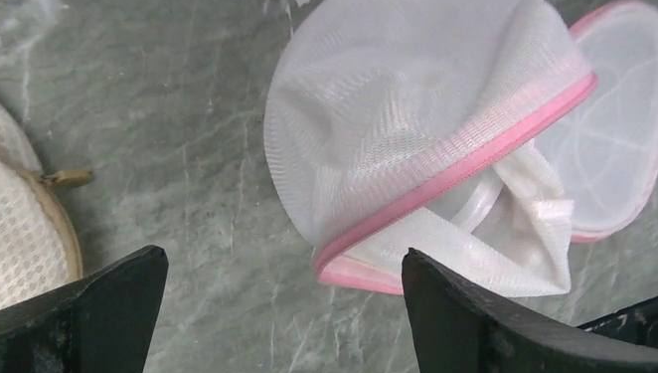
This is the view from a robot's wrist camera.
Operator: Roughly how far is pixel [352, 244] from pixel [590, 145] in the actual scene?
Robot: 25.1 cm
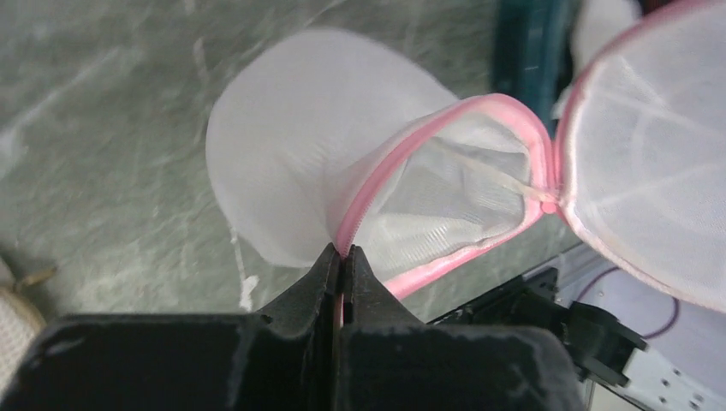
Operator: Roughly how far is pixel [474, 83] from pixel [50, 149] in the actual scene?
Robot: 37.0 cm
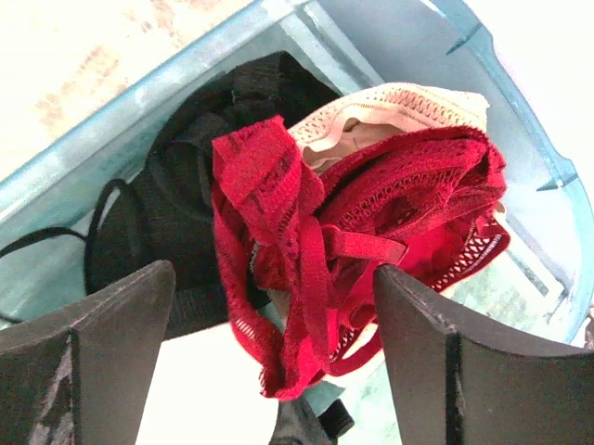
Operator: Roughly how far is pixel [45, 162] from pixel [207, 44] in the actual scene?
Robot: 8.6 cm
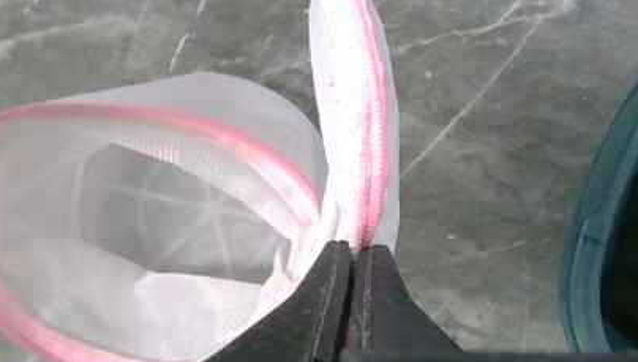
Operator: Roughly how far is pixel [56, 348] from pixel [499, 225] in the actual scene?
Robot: 25.3 cm
